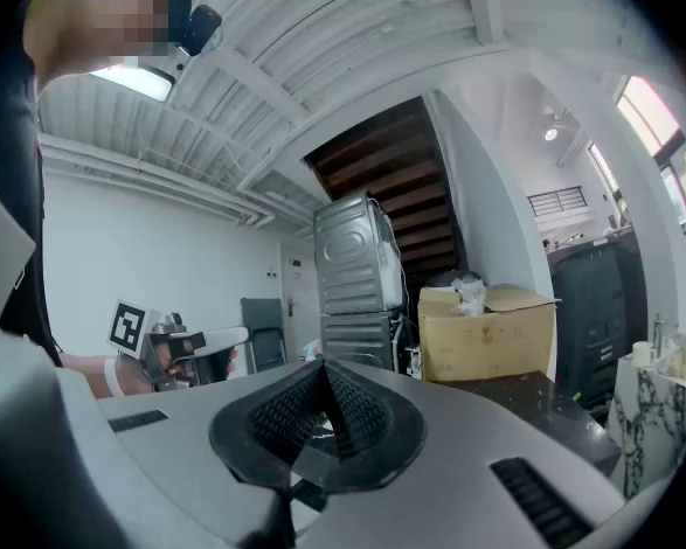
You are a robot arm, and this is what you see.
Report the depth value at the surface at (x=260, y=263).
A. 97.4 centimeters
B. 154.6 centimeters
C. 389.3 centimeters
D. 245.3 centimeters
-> D.
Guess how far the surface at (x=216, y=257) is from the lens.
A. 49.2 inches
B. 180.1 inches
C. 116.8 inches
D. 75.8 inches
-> D.
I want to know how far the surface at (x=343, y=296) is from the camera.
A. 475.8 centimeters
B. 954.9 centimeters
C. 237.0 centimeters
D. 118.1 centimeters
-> D.
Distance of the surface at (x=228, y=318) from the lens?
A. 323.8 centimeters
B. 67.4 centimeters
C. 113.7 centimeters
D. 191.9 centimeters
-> D.
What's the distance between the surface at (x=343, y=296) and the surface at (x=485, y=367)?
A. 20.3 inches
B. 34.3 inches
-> B.
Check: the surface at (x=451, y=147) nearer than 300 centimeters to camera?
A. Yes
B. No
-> A.
